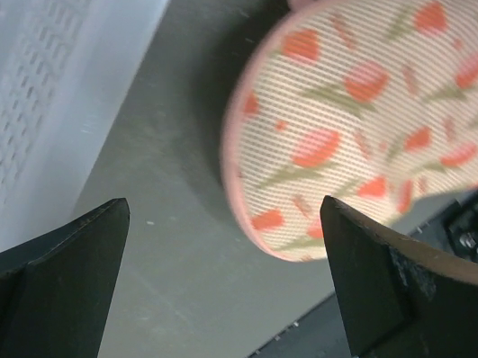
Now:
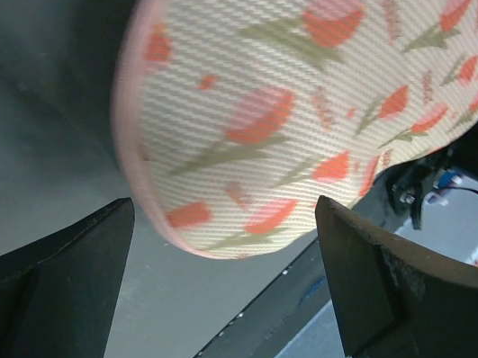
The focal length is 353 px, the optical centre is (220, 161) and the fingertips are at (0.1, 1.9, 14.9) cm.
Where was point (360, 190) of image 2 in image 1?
[397, 207]
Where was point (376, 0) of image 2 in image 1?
[397, 69]
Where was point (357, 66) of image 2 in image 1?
[386, 113]
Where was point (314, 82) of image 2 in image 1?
[354, 125]
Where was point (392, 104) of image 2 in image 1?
[416, 141]
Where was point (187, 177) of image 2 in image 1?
[267, 190]
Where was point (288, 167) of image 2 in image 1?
[338, 185]
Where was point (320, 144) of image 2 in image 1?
[362, 169]
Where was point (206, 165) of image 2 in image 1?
[280, 182]
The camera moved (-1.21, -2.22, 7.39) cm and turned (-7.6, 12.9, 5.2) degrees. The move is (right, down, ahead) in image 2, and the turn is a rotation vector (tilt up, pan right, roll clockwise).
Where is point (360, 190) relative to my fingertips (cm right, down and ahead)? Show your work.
Match in image 1: (397, 207)
Lens distortion: small
With the camera's turn undone = (397, 207) rotated by (7.6, -12.9, -5.2) degrees = (307, 147)
Parallax in x = 307 - 360 = -53 px
Pixels from centre = 307 - 220 = 87 px
Depth = (focal length · move right - pixels from centre · move ahead) / parallax = (353 · (-1.21) - 87 · 7.39) / (-53) = (-427.13 - 642.93) / (-53) = -1070.06 / (-53) = 20.2 cm
Right of the camera = (x - centre x) · depth / focal length = (360 - 220) · 20.2 / 353 = 8.0 cm
Down from the camera = (y - centre y) · depth / focal length = (190 - 161) · 20.2 / 353 = 1.7 cm
From the fingertips = (right, down, depth) - fingertips = (8.0, 1.7, 20.2) - (0.1, 1.9, 14.9) = (7.9, -0.2, 5.3) cm
Would the fingertips close on that exact spot? no
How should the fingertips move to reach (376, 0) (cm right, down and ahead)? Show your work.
Match in image 1: (397, 69)
Lens distortion: small
With the camera's turn undone = (397, 69) rotated by (7.6, -12.9, -5.2) degrees = (301, 15)
Parallax in x = 301 - 376 = -75 px
Pixels from centre = 301 - 220 = 81 px
Depth = (focal length · move right - pixels from centre · move ahead) / parallax = (353 · (-1.21) - 81 · 7.39) / (-75) = (-427.13 - 598.59) / (-75) = -1025.72 / (-75) = 13.7 cm
Right of the camera = (x - centre x) · depth / focal length = (376 - 220) · 13.7 / 353 = 6.1 cm
Down from the camera = (y - centre y) · depth / focal length = (0 - 161) · 13.7 / 353 = -6.2 cm
From the fingertips = (right, down, depth) - fingertips = (6.1, -6.2, 13.7) - (0.1, 1.9, 14.9) = (6.0, -8.1, -1.2) cm
Would the fingertips close on that exact spot? no
